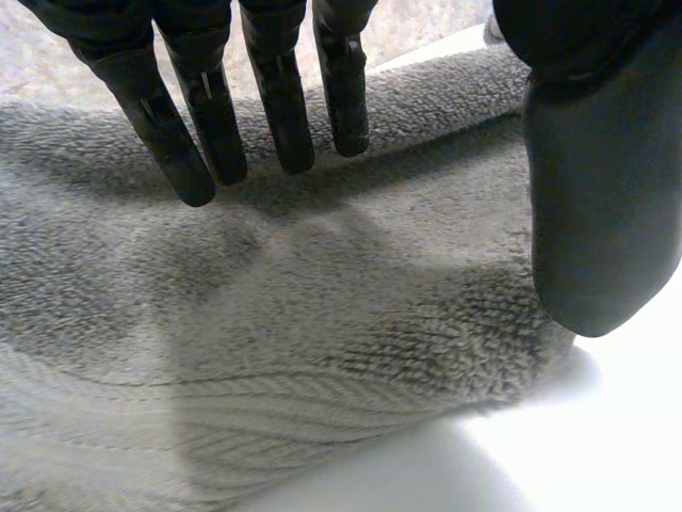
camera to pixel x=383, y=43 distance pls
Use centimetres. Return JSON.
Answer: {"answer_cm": 76.3}
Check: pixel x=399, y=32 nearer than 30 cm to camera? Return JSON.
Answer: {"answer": false}
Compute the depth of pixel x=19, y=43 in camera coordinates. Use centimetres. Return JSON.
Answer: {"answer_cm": 50.5}
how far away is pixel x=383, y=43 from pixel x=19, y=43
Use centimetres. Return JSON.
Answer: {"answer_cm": 55.0}
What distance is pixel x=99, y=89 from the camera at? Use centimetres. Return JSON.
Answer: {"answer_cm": 55.8}
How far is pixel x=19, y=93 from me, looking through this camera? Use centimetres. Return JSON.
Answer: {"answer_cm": 51.8}
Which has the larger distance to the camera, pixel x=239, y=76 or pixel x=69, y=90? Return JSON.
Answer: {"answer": "pixel x=239, y=76"}
